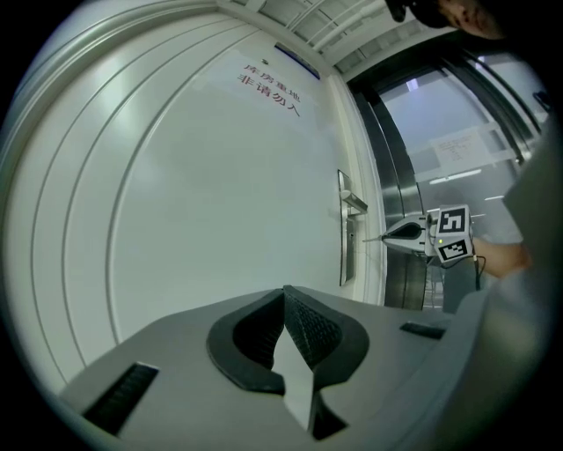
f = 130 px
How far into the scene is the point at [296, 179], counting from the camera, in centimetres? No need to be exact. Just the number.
26
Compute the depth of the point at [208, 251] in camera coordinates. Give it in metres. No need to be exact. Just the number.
0.15
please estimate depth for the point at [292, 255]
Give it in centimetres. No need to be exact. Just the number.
23
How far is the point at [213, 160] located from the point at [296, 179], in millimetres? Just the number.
161
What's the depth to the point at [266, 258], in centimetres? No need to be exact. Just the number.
20
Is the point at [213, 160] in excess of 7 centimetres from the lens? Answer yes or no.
Yes
